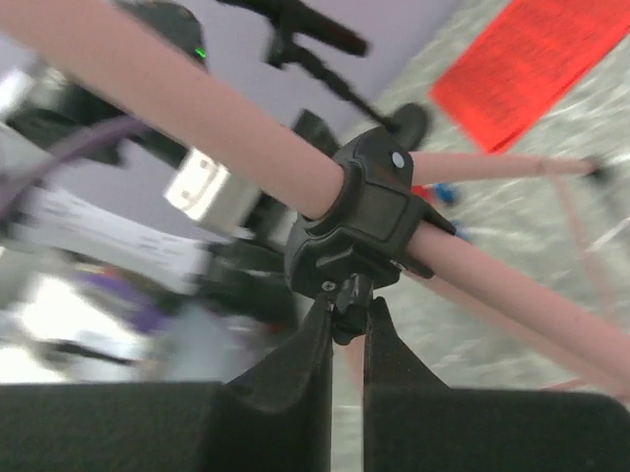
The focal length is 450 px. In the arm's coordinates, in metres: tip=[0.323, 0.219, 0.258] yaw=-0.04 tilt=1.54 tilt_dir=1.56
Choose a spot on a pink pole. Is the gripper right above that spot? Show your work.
Pink pole: pixel (84, 36)
Spot straight below the gripper: (353, 305)
Gap right in the image: about 0.013 m (as if seen from straight overhead; perspective puts the point's pixel left of the landing spot)
Gap up in the image: about 0.019 m
Image right, in the arm's axes = (cos(yaw), sin(yaw)) = (cos(-0.04), sin(-0.04)) = (0.999, -0.040)
Image up, in the arm's axes = (-sin(yaw), cos(yaw)) = (0.040, 0.999)
Move = gap right * image right + gap up * image up = 0.013 * (0.999, -0.040) + 0.019 * (0.040, 0.999) = (0.014, 0.018) m
Goal = tip + move = (0.323, 0.219) + (0.014, 0.018) = (0.337, 0.237) m
Length of the move = sqrt(0.014^2 + 0.018^2) = 0.023 m
Lined up (within 0.02 m)? 0.023 >= 0.02, so no
